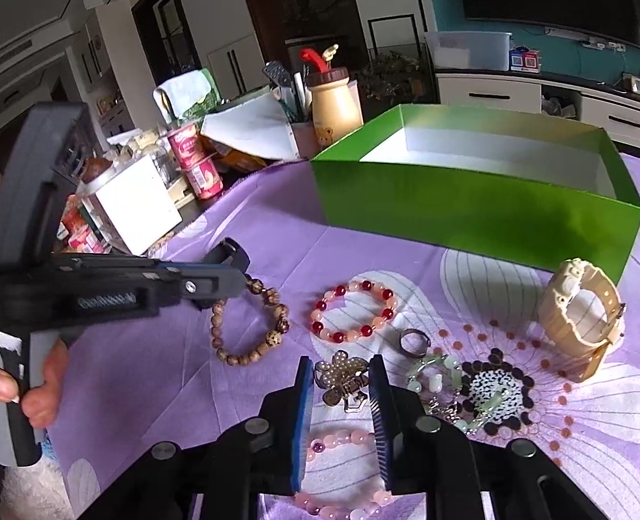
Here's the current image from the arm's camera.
How far off is the point at (x=93, y=210) from whoever took this picture?
[A] 14.0 cm [B] 25.5 cm [C] 46.5 cm [D] 85.0 cm
[C]

How far into the scene is the point at (x=273, y=198), counting from the camera?
[A] 82.5 cm [B] 40.7 cm
[B]

Given 20 cm, is the point at (x=387, y=257) nearer the camera than that?
[A] Yes [B] No
[B]

Straight-line distance, the point at (x=273, y=198) to the point at (x=99, y=122)?
[A] 457.5 cm [B] 790.6 cm
[A]

which one is more distant the point at (x=454, y=115) or the point at (x=267, y=52)
[A] the point at (x=454, y=115) [B] the point at (x=267, y=52)
[B]

Please compare the point at (x=99, y=122) and the point at (x=601, y=341) and say which is nearer to the camera.
[A] the point at (x=601, y=341) [B] the point at (x=99, y=122)
[A]

how far the point at (x=601, y=341) from the point at (x=387, y=257)
[A] 68.8 cm [B] 17.8 cm [C] 35.0 cm
[B]

